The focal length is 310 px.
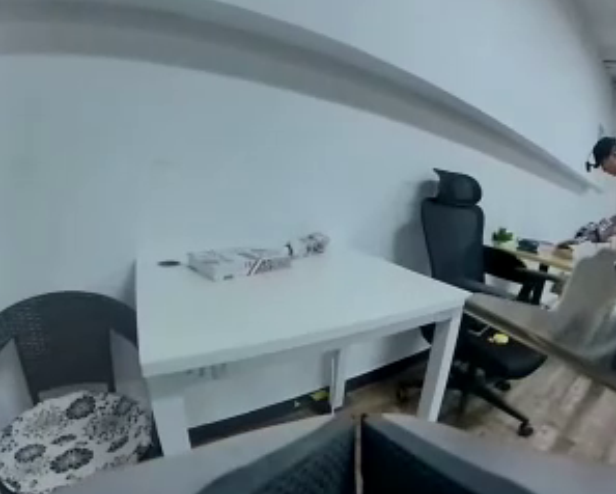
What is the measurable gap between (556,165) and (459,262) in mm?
1869

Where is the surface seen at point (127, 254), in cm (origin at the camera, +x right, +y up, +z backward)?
(-55.2, -2.0, -90.8)

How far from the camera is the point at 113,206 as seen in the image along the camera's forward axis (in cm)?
86.0

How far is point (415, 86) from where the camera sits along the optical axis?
4.057ft

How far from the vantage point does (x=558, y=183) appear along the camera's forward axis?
249.5 centimetres

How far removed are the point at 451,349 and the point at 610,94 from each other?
15.986 feet

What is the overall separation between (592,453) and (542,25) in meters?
2.73

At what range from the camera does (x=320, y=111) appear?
1123mm

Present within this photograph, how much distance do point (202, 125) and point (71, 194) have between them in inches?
17.03

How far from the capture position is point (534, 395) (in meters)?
1.42

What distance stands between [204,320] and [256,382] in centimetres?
77.2

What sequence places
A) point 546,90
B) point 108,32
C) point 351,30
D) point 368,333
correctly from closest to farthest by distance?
point 368,333 → point 108,32 → point 351,30 → point 546,90

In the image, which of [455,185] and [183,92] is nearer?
[183,92]

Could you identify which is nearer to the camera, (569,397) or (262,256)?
(262,256)

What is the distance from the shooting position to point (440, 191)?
1.36 meters

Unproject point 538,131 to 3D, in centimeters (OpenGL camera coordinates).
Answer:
(159.1, 83.3, -177.5)

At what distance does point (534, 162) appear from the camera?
2.11 m

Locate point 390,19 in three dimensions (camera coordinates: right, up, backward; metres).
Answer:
(0.288, 0.859, -1.000)

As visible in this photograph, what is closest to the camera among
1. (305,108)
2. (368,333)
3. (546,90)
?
(368,333)

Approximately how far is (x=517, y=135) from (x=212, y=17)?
1.85 meters

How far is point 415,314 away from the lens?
683 millimetres

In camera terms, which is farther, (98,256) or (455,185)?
(455,185)

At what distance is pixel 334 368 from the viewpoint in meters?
1.35
